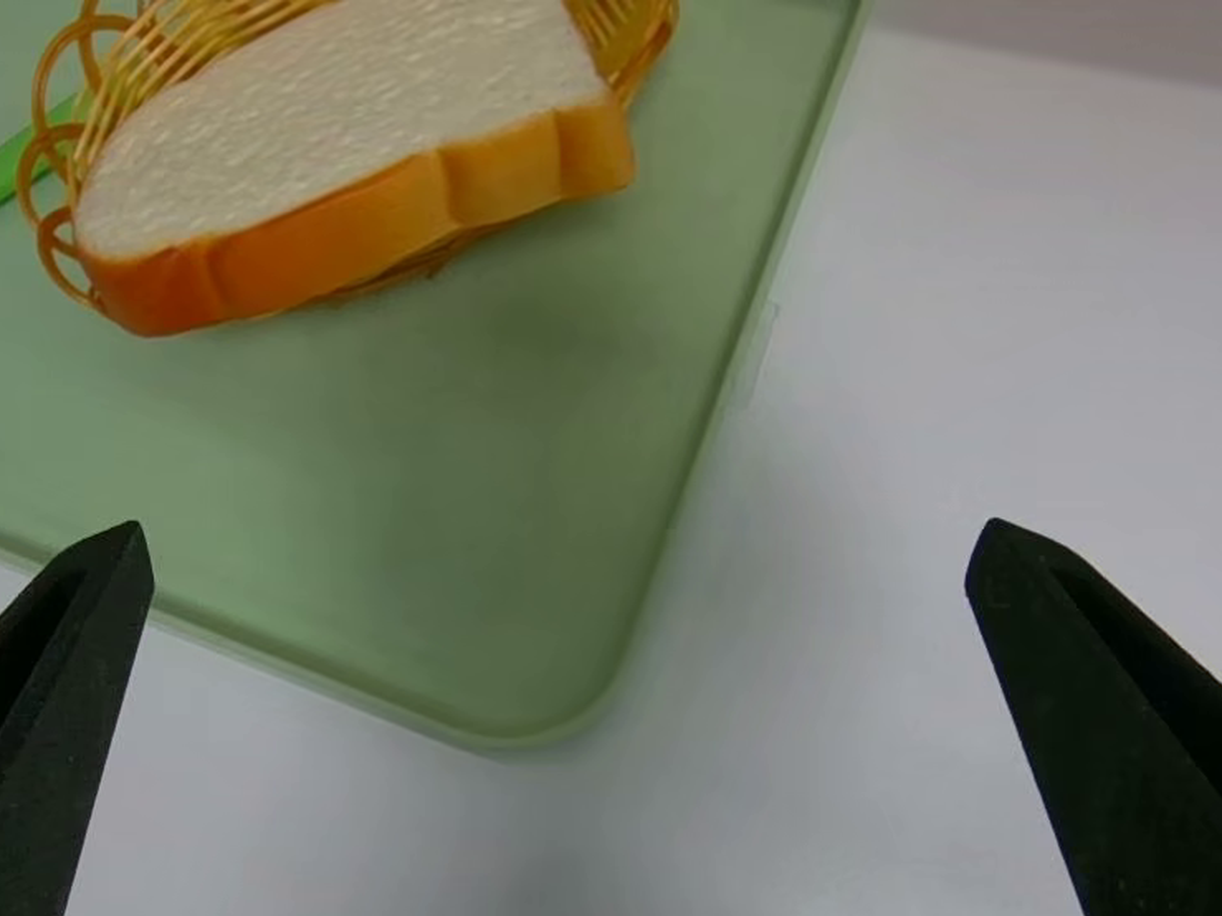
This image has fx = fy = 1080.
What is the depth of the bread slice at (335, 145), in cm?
24.8
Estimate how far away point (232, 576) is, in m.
0.311
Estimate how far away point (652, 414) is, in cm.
29.1
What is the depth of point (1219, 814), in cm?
7.8
